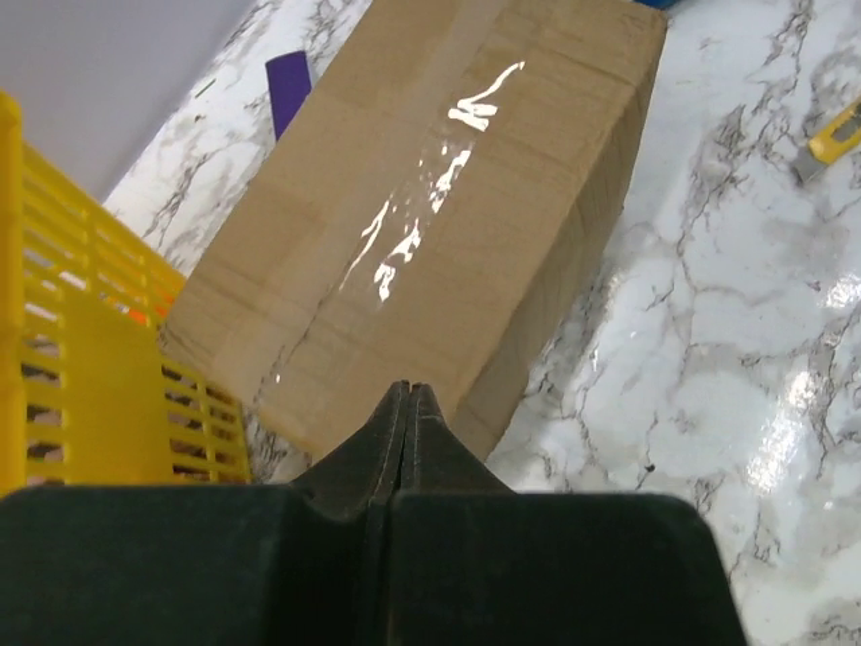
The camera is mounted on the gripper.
**Question:** Which way must the yellow utility knife @ [838, 137] move to reach the box @ [420, 229], left or right?
**Answer:** left

**Question:** Would a robot that picked up the yellow utility knife @ [838, 137] and carried it to the box @ [420, 229] need to move it farther from the camera or closer to the camera?
**Answer:** closer

